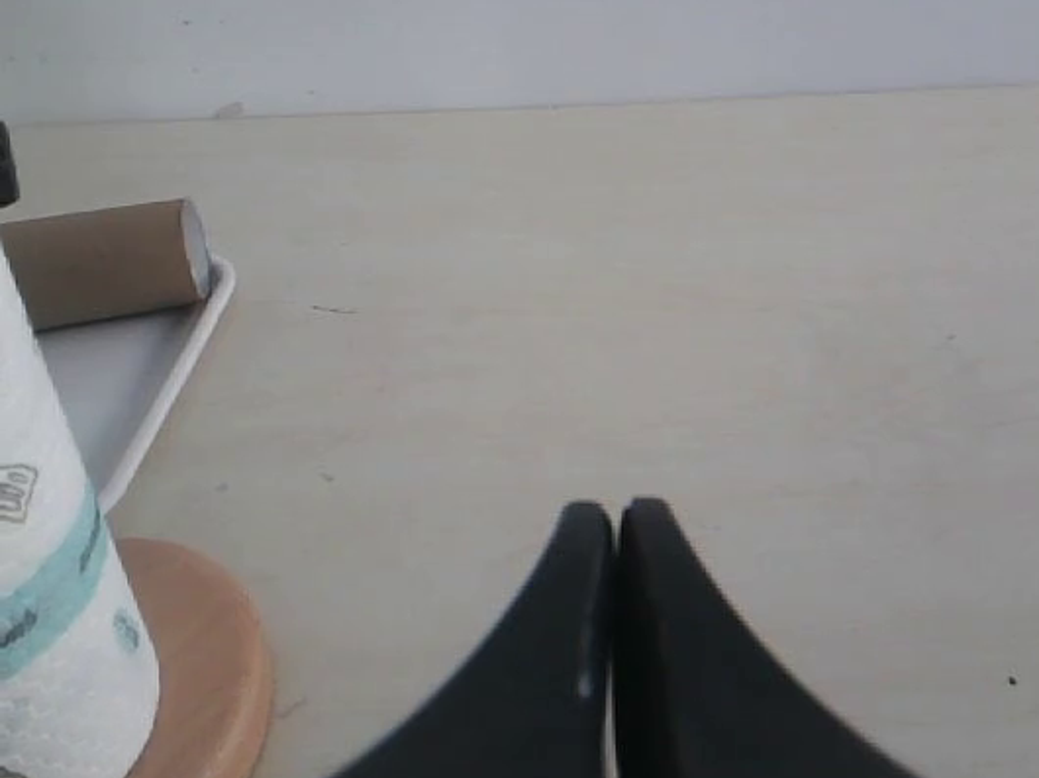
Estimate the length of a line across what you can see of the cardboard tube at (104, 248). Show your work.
Actual size ≈ 5.0 cm
Edge pixels: (99, 209), (114, 316)
Size in pixels = √((114 - 99)² + (316 - 209)²) = 108 px
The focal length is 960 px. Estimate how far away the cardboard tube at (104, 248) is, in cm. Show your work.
Distance from the camera = focal length × actual size / size in pixels = 960 × 5.0 / 108 = 44.4 cm
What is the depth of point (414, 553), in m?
0.337
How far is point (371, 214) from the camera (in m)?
0.541
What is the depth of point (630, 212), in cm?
53.6
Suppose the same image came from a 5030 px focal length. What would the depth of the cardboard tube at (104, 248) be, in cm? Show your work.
Distance from the camera = focal length × actual size / size in pixels = 5030 × 5.0 / 108 = 232.9 cm
